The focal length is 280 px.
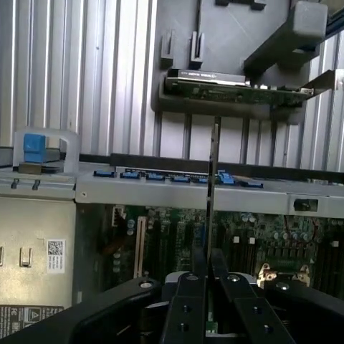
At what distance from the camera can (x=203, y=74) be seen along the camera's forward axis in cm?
29.3

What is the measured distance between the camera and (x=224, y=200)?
0.691 feet

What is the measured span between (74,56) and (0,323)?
0.296 meters

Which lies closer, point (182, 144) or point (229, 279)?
point (229, 279)

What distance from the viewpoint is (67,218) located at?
0.207m

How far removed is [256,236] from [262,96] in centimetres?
18.1

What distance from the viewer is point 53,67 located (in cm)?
35.7

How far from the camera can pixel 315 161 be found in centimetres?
39.1

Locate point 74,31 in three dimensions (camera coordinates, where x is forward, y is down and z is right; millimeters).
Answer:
(357, -176, -121)

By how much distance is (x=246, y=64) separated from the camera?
1.161 feet

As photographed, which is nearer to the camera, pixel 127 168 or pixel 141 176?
pixel 141 176

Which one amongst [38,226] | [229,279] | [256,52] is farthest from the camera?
[256,52]

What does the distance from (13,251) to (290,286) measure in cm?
19.0

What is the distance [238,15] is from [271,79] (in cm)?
9.2

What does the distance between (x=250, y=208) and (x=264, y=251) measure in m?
0.192

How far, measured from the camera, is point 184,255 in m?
0.369

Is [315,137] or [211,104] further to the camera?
[315,137]

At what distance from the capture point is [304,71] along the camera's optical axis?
1.230 feet

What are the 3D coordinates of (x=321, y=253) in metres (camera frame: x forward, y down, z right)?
(0.379, 0.113, 0.208)

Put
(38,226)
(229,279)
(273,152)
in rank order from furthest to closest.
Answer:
(273,152) → (38,226) → (229,279)

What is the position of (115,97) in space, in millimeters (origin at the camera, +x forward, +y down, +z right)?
(365, -96, -72)

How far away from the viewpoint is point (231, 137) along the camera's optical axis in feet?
1.251
